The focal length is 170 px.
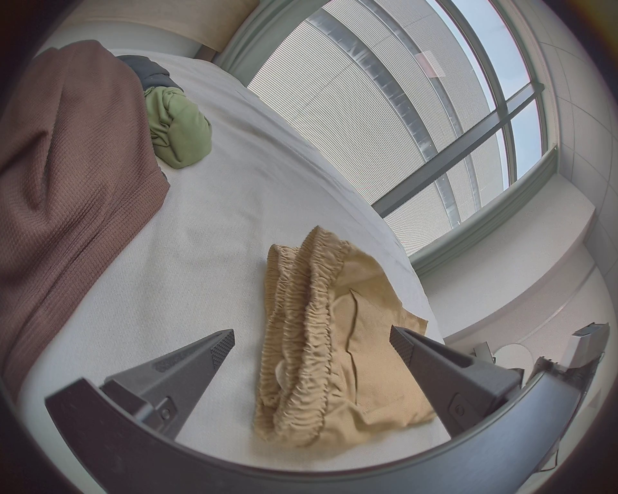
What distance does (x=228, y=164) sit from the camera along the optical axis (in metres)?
0.21

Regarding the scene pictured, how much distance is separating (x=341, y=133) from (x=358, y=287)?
1175mm

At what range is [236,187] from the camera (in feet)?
0.64

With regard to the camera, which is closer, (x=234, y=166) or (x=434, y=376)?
(x=434, y=376)

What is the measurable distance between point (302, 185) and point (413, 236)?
1585 millimetres

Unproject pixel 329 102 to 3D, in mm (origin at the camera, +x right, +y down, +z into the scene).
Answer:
(132, -924, 852)

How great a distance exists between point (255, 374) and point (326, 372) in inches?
2.05

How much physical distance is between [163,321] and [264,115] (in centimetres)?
67.5

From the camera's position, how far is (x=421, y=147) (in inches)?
40.85

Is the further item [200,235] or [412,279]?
[412,279]

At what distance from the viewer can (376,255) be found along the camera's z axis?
478 millimetres

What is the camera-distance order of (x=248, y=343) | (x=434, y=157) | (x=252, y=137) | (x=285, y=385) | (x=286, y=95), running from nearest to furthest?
(x=285, y=385) → (x=248, y=343) → (x=252, y=137) → (x=286, y=95) → (x=434, y=157)

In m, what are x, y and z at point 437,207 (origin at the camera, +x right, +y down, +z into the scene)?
(1.189, -0.373, 1.297)

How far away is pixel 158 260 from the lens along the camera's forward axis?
0.09 m

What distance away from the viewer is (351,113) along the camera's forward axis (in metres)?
0.90

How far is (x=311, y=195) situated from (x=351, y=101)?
99.6 centimetres

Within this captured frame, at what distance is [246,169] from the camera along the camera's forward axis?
0.23 meters

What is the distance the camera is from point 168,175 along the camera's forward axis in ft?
0.43

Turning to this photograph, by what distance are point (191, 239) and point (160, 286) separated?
0.05 m

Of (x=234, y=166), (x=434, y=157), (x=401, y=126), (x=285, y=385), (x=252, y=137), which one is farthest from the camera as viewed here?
(x=434, y=157)

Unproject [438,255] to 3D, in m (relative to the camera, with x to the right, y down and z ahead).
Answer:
(1.411, 0.088, 1.539)

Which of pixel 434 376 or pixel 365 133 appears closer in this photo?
pixel 434 376

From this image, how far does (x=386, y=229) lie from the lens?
105.1 centimetres
